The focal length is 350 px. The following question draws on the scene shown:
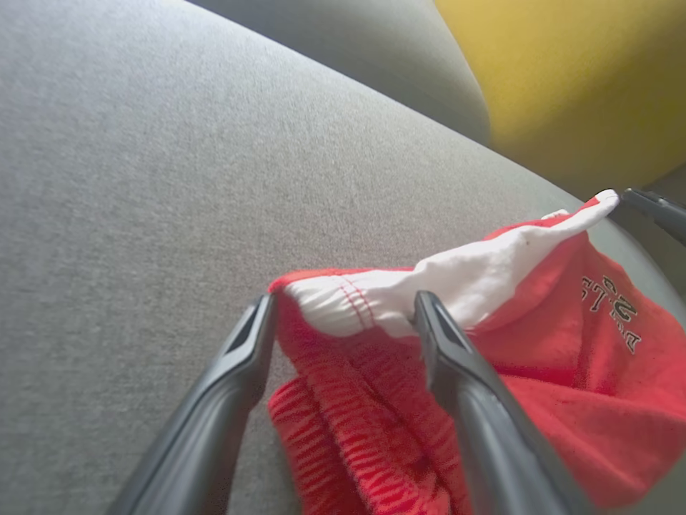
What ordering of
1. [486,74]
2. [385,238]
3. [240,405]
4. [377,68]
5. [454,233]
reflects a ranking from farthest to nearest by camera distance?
[486,74]
[377,68]
[454,233]
[385,238]
[240,405]

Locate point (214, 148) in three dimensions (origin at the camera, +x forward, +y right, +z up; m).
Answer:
(0.158, -0.059, 0.050)

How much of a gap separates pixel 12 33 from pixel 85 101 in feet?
0.159

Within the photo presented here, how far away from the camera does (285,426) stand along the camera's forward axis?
0.103 metres

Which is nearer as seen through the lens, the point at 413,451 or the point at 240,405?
the point at 240,405

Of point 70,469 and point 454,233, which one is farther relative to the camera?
point 454,233

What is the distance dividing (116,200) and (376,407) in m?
0.113

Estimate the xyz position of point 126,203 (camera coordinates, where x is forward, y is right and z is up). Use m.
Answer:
(0.124, -0.078, 0.020)

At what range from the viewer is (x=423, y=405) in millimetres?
105

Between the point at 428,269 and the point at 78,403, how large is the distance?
0.108 m

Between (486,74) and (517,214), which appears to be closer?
(517,214)

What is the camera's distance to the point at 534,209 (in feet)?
1.038

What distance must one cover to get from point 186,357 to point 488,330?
11.4 centimetres

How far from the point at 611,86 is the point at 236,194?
22.36 inches

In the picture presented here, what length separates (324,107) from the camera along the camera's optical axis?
22.9 cm

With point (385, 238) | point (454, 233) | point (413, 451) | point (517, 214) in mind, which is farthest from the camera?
point (517, 214)

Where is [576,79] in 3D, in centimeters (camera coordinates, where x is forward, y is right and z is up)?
(49.7, 34.4, 26.2)

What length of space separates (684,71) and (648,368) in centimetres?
48.0

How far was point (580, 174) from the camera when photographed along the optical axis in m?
0.570

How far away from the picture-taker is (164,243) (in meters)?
0.123

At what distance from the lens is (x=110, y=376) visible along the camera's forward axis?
3.79 inches

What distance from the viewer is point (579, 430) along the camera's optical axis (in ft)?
0.431

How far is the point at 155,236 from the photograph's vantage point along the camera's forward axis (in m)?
0.123
